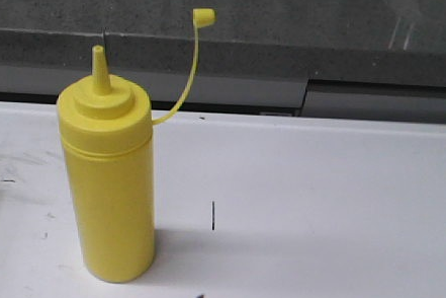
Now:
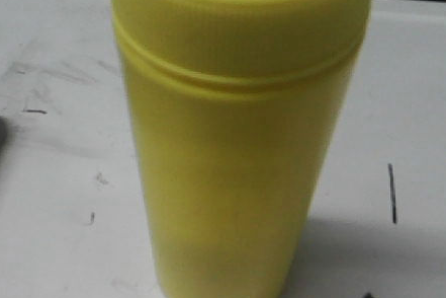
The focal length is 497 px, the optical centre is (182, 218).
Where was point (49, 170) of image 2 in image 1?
[18, 212]
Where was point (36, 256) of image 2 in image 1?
[14, 256]
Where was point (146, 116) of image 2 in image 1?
[72, 166]
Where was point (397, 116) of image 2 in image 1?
[218, 176]
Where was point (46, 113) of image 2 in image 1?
[15, 181]
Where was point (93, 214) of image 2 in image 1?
[46, 233]
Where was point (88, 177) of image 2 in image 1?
[42, 215]
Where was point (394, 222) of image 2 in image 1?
[213, 229]
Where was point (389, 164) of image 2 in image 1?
[213, 201]
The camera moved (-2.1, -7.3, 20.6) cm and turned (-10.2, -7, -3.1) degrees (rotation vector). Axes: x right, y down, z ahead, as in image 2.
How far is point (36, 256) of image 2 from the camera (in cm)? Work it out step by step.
Same point in image 1: (14, 256)
Lens distortion: small
Corrected for the turn = (14, 256) rotated by (10.2, 7, 3.1) degrees = (80, 160)
Disparity in y = 160 - 256 = -96 px
Pixels from centre = 160 - 218 = -58 px
Depth = (focal length * move down - pixels from centre * move ahead) / disparity = (497 * (-7.3) - (-58) * 20.6) / (-96) = (-3628.1 - (-1194.8)) / (-96) = -2433.3 / (-96) = 25.3 cm
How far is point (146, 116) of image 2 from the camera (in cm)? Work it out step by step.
Same point in image 1: (72, 166)
Lens distortion: small
Corrected for the turn = (72, 166) rotated by (10.2, 7, 3.1) degrees = (137, 71)
Disparity in y = 71 - 116 = -45 px
Pixels from centre = 71 - 218 = -147 px
Depth = (focal length * move down - pixels from centre * move ahead) / disparity = (497 * (-7.3) - (-147) * 20.6) / (-45) = (-3628.1 - (-3028.2)) / (-45) = -599.9 / (-45) = 13.3 cm
